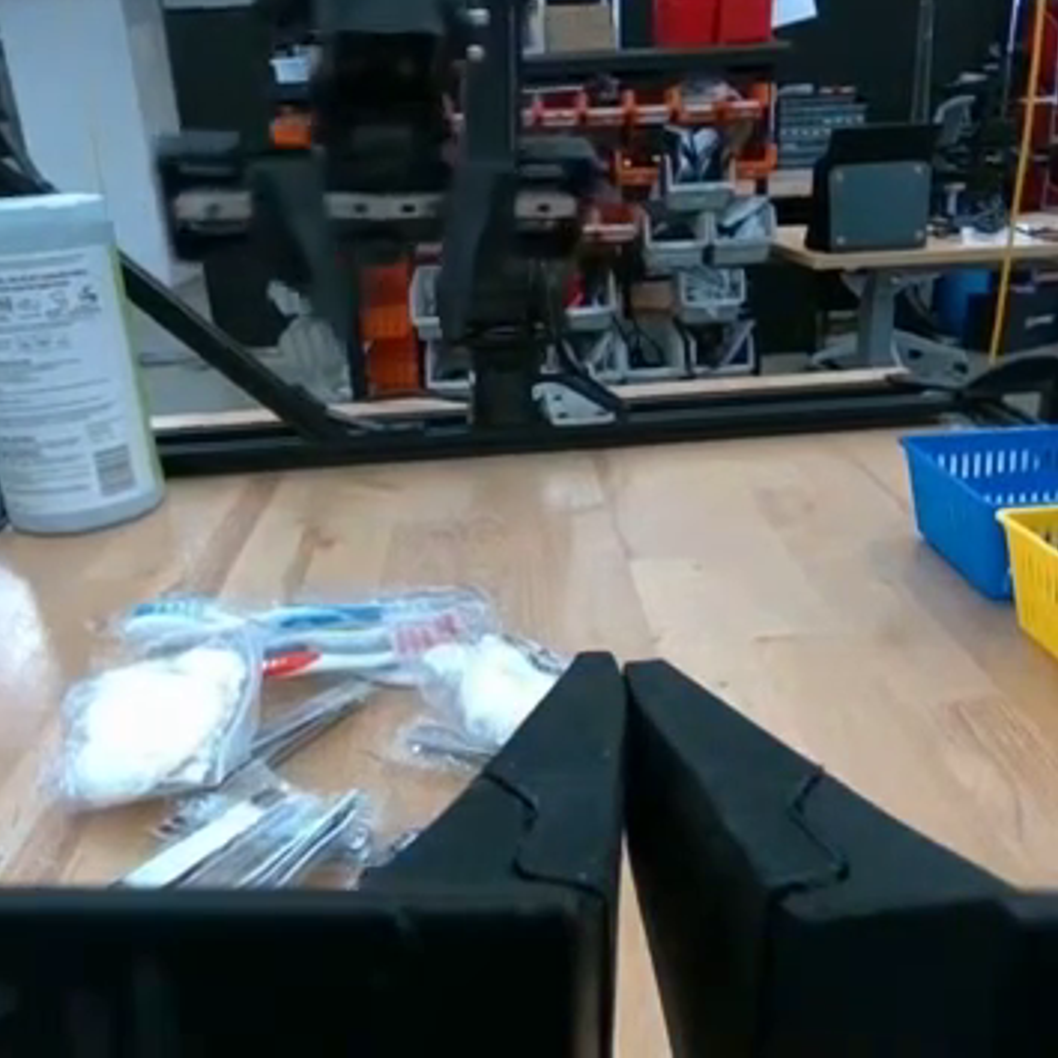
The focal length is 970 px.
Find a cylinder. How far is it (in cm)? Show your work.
Pixel: (25, 249)
Opposite edges: (14, 197), (96, 527)
Apparent size = √((96 − 14)² + (527 − 197)²) = 340 px
Real size ≈ 21.0 cm
Depth = focal length × real size / apparent size = 970 × 21.0 / 340 = 59.9 cm
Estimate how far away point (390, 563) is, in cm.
56.9
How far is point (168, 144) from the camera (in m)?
0.383
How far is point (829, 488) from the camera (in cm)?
64.0
